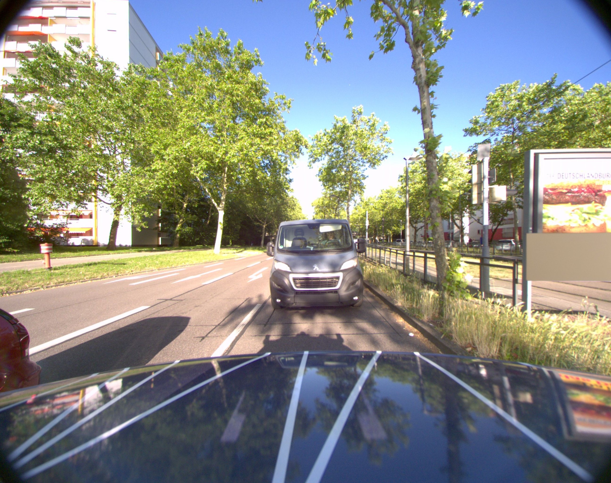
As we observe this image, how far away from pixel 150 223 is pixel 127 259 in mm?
30241

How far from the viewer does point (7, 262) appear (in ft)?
39.7

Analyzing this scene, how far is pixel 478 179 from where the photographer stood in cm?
566

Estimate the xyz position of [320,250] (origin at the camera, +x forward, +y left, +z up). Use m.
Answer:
(5.89, -0.39, -0.18)

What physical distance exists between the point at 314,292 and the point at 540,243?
3.59m

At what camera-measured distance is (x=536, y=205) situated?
3.22 meters

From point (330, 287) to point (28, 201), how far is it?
2300 cm

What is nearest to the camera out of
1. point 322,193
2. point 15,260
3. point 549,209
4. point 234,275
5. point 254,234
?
point 549,209

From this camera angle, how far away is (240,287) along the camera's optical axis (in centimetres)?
837

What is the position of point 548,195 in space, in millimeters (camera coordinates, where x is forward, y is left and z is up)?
(3138, -3533, 711)

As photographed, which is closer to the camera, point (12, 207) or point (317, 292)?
point (317, 292)

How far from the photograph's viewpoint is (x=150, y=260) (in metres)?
15.4

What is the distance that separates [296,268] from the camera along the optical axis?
4.31 m

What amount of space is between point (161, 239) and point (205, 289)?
137 feet

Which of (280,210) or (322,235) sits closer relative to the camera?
(322,235)

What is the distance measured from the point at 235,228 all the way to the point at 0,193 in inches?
1491

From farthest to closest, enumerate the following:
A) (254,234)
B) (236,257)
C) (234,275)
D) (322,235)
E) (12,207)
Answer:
(254,234) → (236,257) → (12,207) → (234,275) → (322,235)

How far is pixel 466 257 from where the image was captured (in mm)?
16440

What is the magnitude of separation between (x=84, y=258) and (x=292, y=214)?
36.9 metres

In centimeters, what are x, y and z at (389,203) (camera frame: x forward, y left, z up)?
(4128, -1592, 770)

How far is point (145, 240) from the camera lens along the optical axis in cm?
3798

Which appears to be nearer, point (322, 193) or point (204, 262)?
point (204, 262)

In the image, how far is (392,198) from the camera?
132 ft
